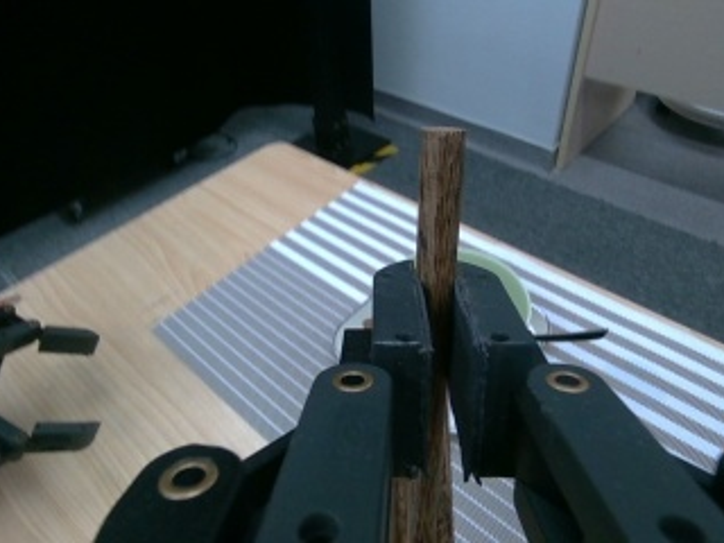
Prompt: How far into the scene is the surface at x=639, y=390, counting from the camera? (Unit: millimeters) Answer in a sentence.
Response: The z-distance from the camera to the surface at x=639, y=390 is 383 millimeters.

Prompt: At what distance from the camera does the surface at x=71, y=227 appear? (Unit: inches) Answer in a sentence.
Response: The camera sees the surface at x=71, y=227 at a depth of 61.9 inches.

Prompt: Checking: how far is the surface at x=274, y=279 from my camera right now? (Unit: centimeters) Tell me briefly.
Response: The depth of the surface at x=274, y=279 is 51.7 centimeters.

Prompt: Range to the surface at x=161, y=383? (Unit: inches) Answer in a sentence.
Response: The surface at x=161, y=383 appears at a camera distance of 17.3 inches.

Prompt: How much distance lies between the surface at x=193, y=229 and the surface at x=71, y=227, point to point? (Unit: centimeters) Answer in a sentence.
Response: A straight line from the surface at x=193, y=229 to the surface at x=71, y=227 would be 120.6 centimeters long.

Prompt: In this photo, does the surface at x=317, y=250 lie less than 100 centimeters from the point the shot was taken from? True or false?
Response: true

